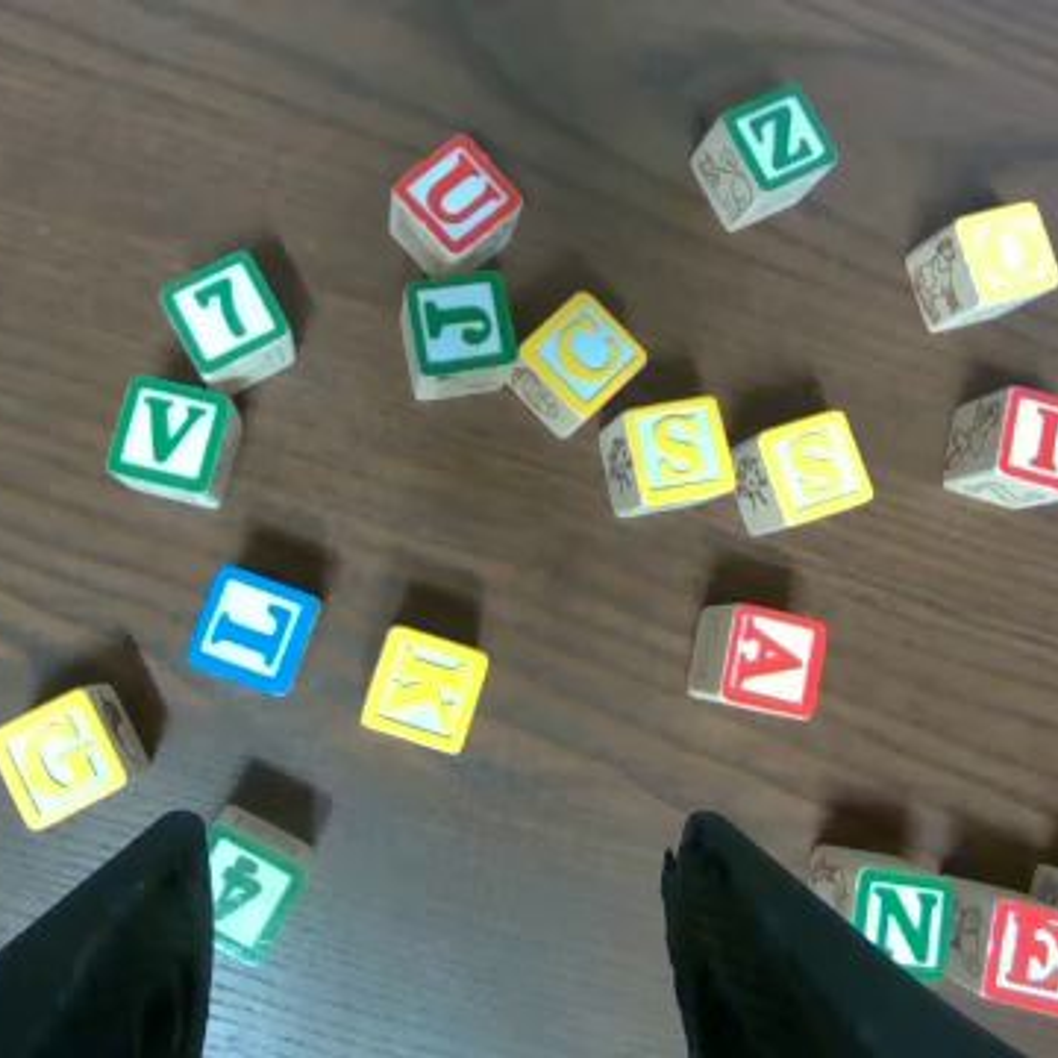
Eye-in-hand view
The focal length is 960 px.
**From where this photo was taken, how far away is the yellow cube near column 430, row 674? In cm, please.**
27.4

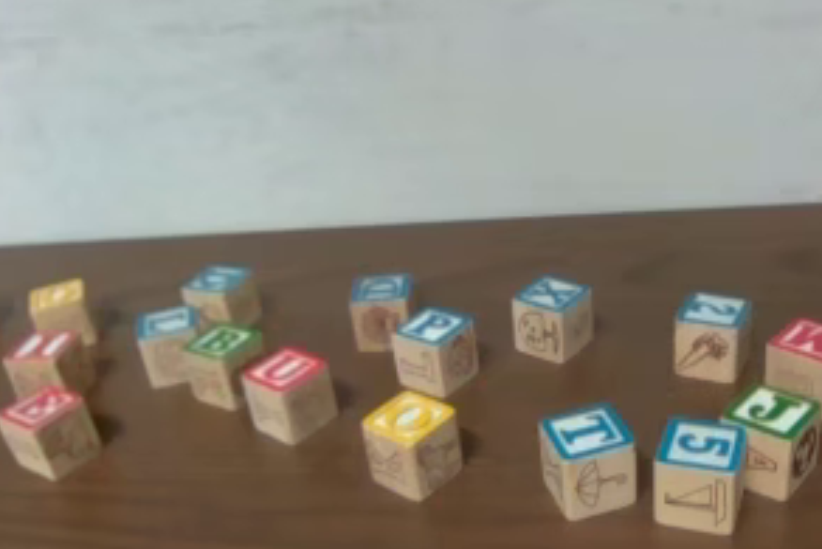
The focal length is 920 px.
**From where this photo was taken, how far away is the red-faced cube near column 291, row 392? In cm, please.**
41.1

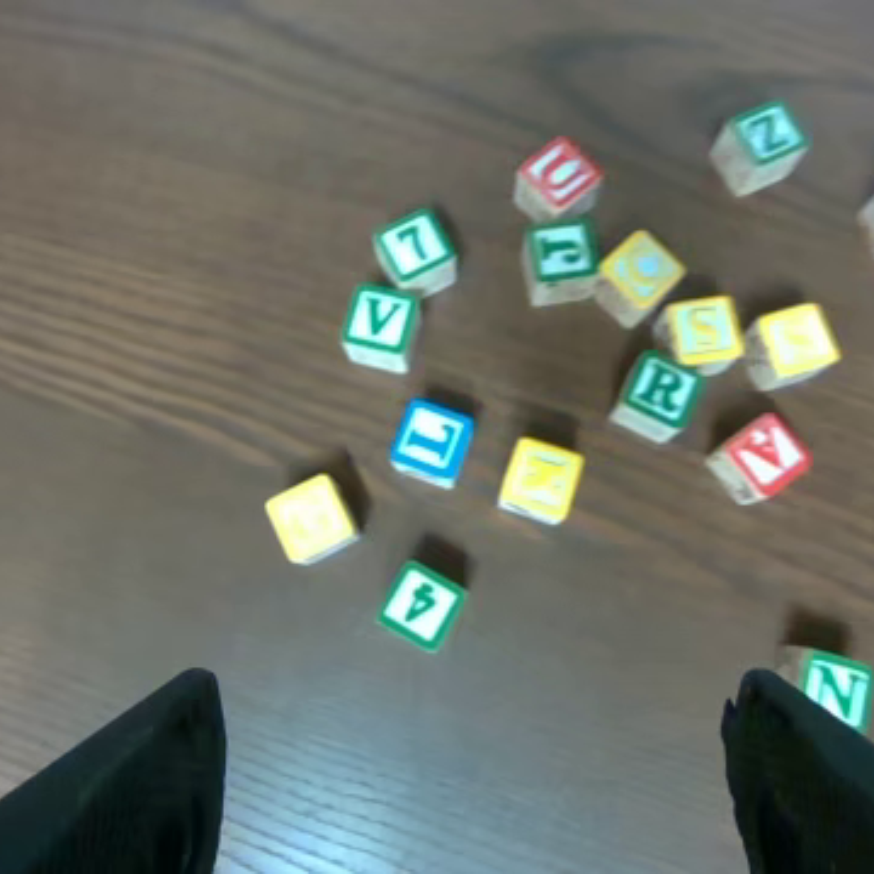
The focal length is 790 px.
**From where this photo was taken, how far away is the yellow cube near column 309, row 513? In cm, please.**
34.8

